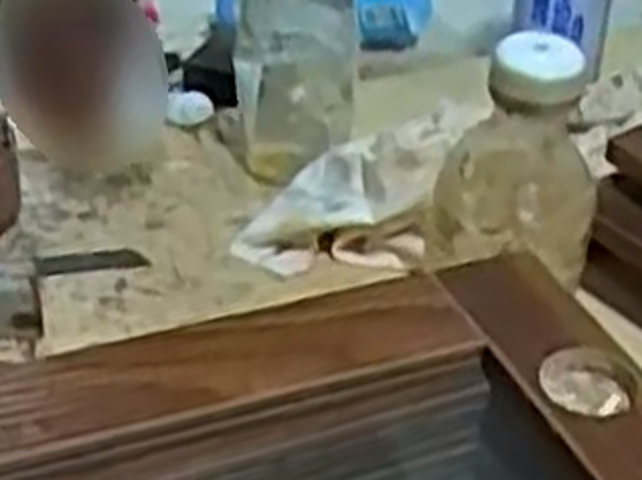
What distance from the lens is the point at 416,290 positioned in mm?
551

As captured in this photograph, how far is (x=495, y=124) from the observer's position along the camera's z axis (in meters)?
0.644

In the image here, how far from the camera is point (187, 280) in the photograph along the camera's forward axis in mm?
790

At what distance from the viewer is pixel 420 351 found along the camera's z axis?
0.524 meters

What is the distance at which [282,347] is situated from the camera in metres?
0.510

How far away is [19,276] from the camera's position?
75.2 cm

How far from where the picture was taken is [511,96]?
616 mm

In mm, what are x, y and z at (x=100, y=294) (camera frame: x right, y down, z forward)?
(-121, 30, 808)

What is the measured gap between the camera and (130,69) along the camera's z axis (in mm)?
1117

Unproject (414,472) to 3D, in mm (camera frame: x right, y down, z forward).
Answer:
(33, 83, 528)

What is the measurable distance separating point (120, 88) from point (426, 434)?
2.170 ft

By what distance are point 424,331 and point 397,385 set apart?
0.026 metres

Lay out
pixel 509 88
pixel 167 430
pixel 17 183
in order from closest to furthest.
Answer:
pixel 167 430 → pixel 509 88 → pixel 17 183

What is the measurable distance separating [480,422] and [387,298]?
57mm

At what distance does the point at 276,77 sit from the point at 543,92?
285 mm

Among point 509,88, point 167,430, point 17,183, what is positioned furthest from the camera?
point 17,183

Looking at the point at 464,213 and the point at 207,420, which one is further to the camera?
the point at 464,213

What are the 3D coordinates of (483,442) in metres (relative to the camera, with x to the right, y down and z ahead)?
(0.059, 0.074, 0.537)

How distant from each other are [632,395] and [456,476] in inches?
2.90

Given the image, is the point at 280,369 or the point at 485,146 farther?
the point at 485,146

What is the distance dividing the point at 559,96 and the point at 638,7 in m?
0.581

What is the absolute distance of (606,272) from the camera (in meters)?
0.801

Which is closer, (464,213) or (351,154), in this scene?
(464,213)
